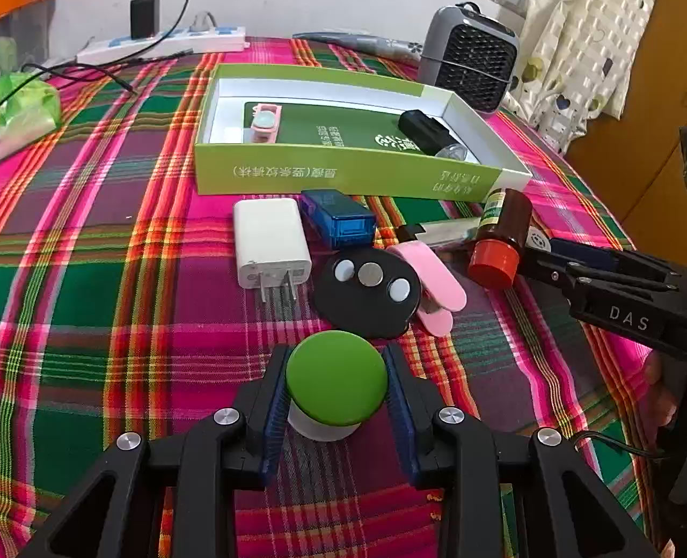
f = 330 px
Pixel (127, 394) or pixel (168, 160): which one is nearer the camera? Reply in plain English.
Pixel (127, 394) is nearer the lens.
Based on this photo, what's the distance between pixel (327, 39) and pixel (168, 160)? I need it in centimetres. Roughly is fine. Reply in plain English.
Roughly 41 centimetres.
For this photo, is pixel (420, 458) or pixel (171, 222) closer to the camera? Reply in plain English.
Pretty sure it's pixel (420, 458).
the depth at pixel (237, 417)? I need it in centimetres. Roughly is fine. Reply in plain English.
I'd estimate 8 centimetres.
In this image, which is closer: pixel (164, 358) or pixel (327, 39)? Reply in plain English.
The closer one is pixel (164, 358).
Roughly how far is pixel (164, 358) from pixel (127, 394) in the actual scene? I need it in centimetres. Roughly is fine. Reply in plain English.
They're about 2 centimetres apart.
